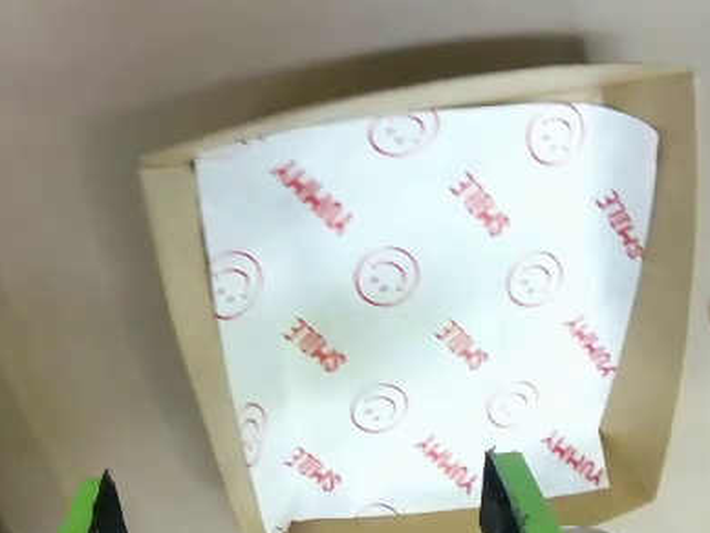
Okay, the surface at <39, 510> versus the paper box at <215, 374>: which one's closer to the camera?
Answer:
paper box at <215, 374>
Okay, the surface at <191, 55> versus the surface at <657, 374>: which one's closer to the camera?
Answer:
surface at <191, 55>
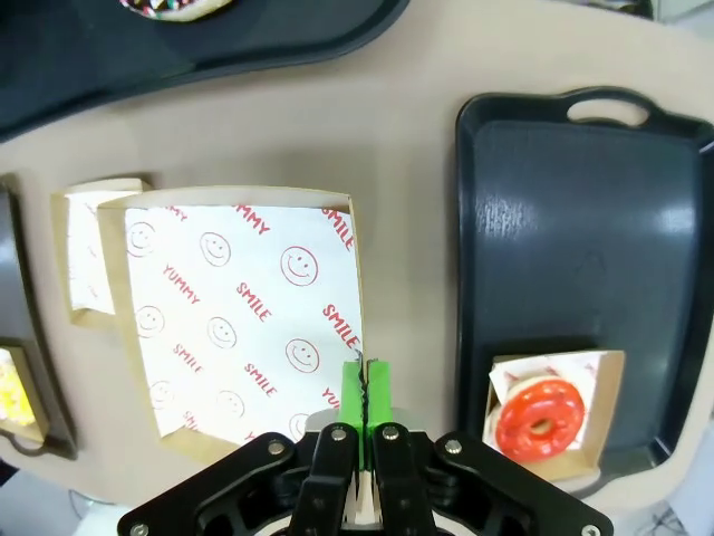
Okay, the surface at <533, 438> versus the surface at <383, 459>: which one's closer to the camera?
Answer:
surface at <383, 459>
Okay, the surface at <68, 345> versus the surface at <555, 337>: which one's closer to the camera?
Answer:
surface at <555, 337>
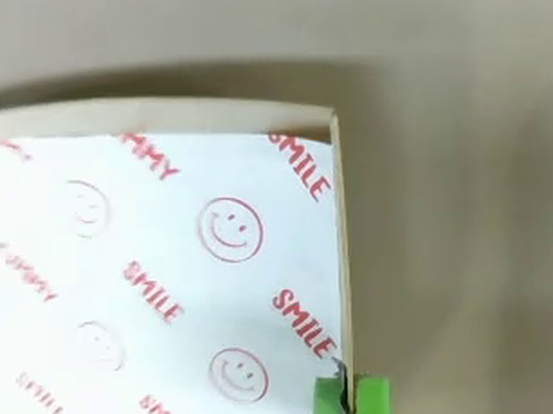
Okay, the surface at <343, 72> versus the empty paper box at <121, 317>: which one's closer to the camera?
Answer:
surface at <343, 72>
